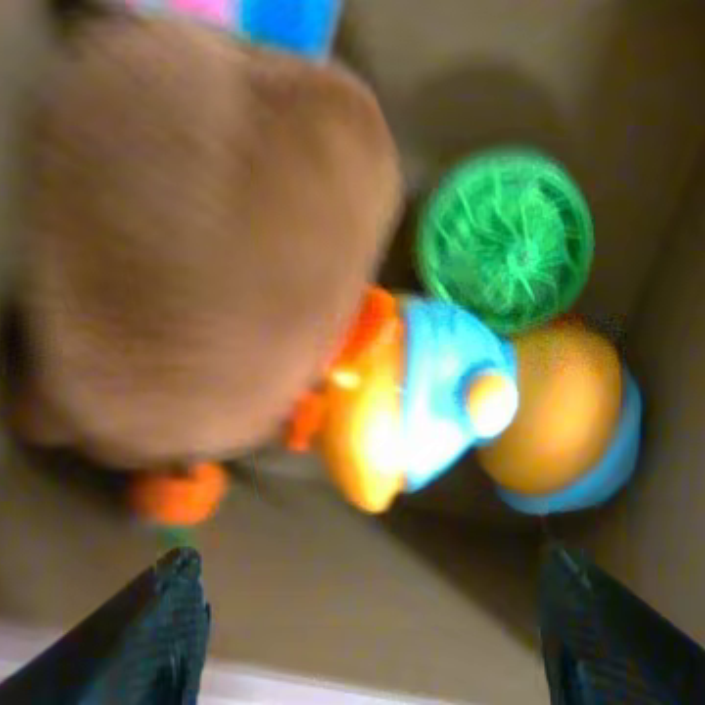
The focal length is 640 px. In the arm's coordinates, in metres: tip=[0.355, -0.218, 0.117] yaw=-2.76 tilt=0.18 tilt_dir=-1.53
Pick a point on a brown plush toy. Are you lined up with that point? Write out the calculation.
Brown plush toy: pixel (216, 183)
Going straight down, the gripper lands at: (358, 415)
Offset right in the image ≈ -0.026 m
Offset up in the image ≈ 0.057 m
Image right, in the arm's axes = (cos(yaw), sin(yaw)) = (cos(-2.76), sin(-2.76)) = (-0.928, -0.372)
Image up, in the arm's axes = (-sin(yaw), cos(yaw)) = (0.372, -0.928)
Move = offset right × image right + offset up × image up = -0.026 × (-0.928, -0.372) + 0.057 × (0.372, -0.928) = (0.045, -0.043) m
Target = tip + move = (0.355, -0.218) + (0.045, -0.043) = (0.400, -0.261) m
Length of the move = √(0.045² + (-0.043)²) = 0.062 m
Lined up (within 0.02 m)? 0.062 ≥ 0.02, so no
